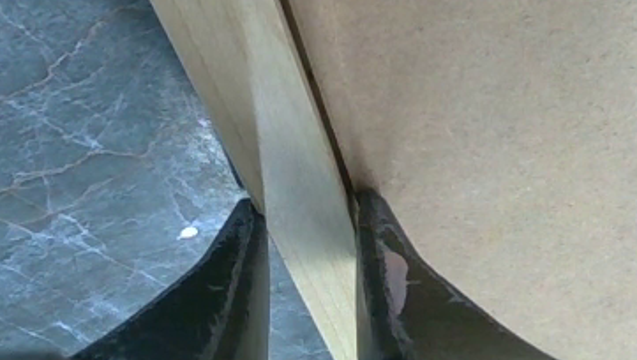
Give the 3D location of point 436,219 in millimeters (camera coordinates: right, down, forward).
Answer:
(26, 8, 169)

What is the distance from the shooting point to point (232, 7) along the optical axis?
0.113 metres

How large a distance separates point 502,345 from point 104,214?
9.5 centimetres

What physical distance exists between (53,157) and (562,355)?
0.527ft

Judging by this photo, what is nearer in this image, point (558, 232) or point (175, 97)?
point (175, 97)

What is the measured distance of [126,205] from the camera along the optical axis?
0.496 ft

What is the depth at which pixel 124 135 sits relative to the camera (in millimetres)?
136

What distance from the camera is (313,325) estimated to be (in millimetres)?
201

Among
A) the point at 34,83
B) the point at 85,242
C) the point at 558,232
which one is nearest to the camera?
the point at 34,83

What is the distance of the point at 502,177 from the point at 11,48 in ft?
0.323

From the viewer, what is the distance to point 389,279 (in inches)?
3.91

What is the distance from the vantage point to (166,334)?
83 millimetres

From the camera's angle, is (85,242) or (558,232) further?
(558,232)

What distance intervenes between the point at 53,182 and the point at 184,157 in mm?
25

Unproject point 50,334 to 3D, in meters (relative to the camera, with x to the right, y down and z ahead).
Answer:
(-0.063, 0.036, 0.184)

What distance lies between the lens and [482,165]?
15.7 cm

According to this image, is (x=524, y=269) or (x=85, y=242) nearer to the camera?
(x=85, y=242)

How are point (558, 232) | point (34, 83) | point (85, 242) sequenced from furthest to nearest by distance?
point (558, 232) > point (85, 242) > point (34, 83)

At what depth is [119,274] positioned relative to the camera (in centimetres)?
16.9

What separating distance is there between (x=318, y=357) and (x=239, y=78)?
0.111 m

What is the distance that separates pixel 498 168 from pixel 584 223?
1.37 inches

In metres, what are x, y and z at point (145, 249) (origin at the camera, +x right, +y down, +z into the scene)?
(-0.037, 0.014, 0.163)

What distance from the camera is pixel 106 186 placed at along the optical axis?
0.146m
